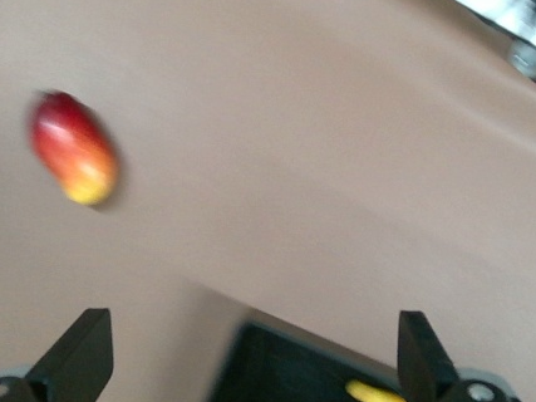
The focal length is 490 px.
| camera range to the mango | 486mm |
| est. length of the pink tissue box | not in view |
